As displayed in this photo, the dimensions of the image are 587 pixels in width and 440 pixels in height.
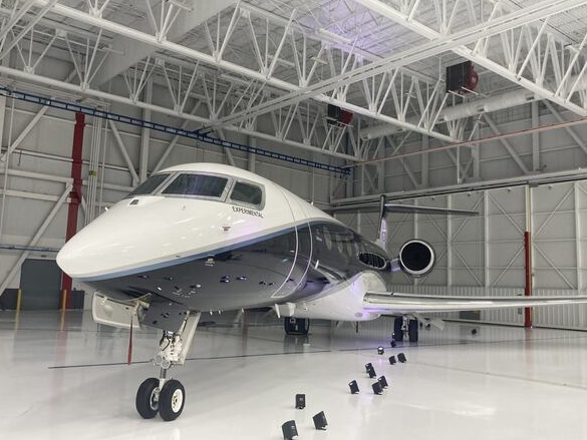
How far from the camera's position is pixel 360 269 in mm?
11882

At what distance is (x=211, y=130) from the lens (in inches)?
931

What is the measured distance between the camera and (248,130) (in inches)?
869

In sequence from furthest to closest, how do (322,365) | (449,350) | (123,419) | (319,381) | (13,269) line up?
1. (13,269)
2. (449,350)
3. (322,365)
4. (319,381)
5. (123,419)

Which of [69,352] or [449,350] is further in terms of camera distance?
[449,350]

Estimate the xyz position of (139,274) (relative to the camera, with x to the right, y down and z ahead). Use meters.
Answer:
(-1.61, 0.57, 5.35)

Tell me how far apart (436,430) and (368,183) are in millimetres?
25540

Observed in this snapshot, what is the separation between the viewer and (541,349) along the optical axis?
43.1 feet

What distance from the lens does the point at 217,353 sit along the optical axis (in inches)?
417

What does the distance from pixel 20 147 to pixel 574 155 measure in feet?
74.9

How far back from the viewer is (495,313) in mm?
22730

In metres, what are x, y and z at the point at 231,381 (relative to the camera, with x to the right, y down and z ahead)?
(-0.94, 2.43, 7.67)

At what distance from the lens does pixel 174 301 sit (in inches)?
230

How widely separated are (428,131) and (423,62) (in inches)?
104

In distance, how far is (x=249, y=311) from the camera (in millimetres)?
24178

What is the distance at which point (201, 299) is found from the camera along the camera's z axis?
6.05 meters

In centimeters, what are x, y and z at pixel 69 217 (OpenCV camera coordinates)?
(-942, -9, 2142)

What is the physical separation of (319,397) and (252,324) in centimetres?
1172

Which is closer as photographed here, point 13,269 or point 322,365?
point 322,365

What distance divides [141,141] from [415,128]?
12.3 metres

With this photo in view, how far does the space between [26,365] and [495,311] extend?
64.4 feet

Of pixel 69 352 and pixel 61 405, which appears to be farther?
pixel 69 352

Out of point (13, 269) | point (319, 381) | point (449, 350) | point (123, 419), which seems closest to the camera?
point (123, 419)
